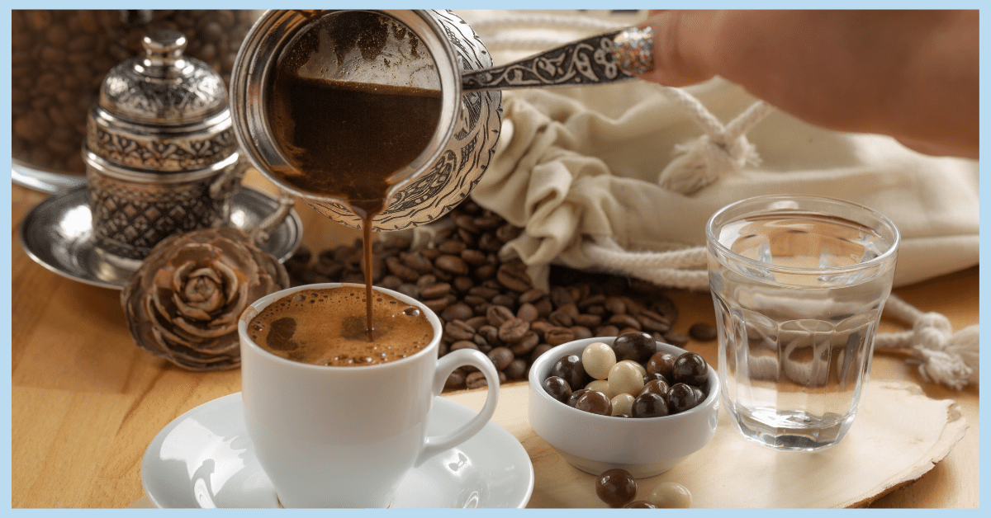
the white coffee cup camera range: 42.0 cm
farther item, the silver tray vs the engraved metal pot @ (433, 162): The silver tray
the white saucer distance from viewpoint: 44.9 cm
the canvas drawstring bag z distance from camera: 58.5 cm
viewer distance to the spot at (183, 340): 52.9 cm
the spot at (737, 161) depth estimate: 58.3 cm
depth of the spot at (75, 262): 58.9 cm
